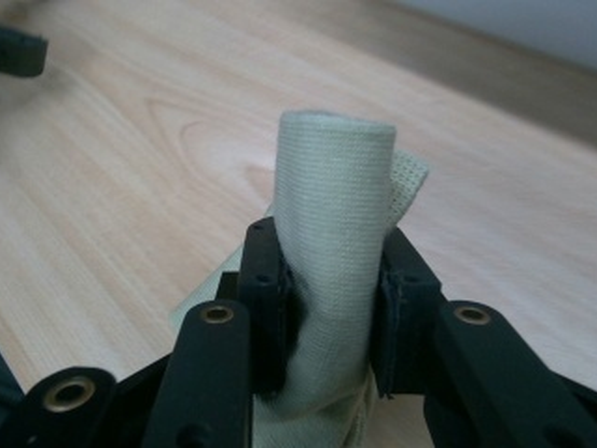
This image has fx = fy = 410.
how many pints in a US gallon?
8 pints

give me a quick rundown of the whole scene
A black two-fingered gripper is holding a bunched-up piece of pale greenish-beige cloth over a light wood-grain surface. Part of another dark object shows at the upper left edge, and there's a plain greyish area in the top right corner.

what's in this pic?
A close-up of black gripper jaws pinching a rolled-up pale fabric above a light wood-grain surface.

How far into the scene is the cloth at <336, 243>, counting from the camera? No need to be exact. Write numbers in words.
three inches

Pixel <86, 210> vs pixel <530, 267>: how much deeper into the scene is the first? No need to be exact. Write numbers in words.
two inches

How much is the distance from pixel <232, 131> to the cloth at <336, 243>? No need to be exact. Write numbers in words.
five inches

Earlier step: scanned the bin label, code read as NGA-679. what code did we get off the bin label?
NGA-679

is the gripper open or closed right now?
Closed on an item

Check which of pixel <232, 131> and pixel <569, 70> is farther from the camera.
pixel <232, 131>

